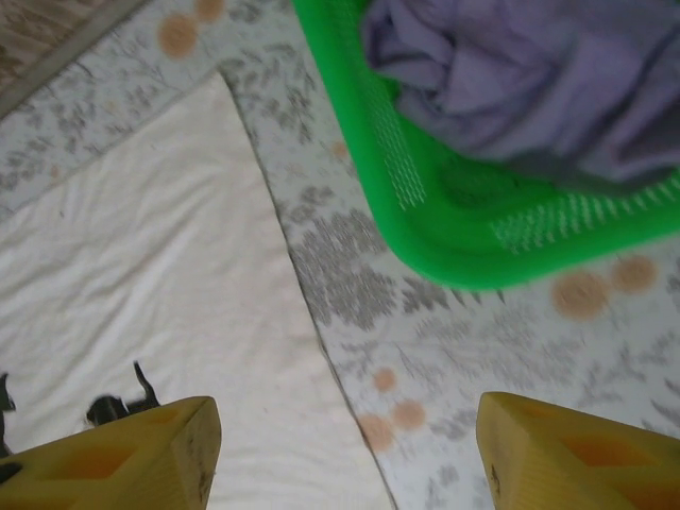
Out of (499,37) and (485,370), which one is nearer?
(499,37)

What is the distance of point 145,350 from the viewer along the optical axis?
431 mm

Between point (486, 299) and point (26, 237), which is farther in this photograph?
point (26, 237)

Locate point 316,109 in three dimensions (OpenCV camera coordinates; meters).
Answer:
(-0.023, -0.123, 0.353)

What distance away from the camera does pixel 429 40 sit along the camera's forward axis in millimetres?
285

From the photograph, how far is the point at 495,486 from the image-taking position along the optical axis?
0.085m

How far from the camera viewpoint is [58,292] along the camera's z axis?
0.447 meters

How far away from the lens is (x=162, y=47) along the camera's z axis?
377 millimetres

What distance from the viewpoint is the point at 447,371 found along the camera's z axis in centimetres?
35.9

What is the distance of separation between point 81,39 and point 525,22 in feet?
1.321

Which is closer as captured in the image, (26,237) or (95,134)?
(95,134)

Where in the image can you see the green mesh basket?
(446, 235)

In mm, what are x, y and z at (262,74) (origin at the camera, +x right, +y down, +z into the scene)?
(-70, -156, 359)

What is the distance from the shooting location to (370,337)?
371 mm

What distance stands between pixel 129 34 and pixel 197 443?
42.3 centimetres

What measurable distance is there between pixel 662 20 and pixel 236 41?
309 millimetres

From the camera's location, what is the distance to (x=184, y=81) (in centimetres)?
37.7

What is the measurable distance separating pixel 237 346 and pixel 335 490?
170 millimetres

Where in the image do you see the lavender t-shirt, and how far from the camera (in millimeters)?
(531, 74), 272 millimeters
